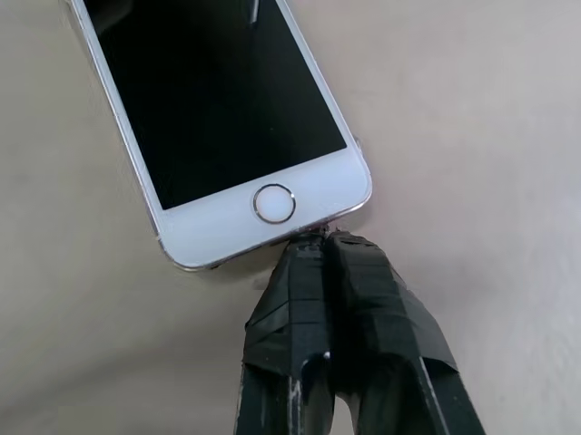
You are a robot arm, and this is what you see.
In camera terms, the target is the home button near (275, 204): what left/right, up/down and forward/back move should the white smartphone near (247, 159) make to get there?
right by 0.8 cm / down by 1.2 cm / back by 0.1 cm
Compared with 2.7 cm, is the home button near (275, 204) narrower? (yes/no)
yes
